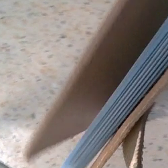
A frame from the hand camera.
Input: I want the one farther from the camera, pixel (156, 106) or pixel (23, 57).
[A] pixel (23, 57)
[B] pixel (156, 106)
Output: A
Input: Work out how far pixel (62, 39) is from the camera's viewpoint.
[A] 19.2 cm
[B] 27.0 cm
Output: A
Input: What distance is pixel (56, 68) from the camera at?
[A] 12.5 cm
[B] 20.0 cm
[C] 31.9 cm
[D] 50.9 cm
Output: B
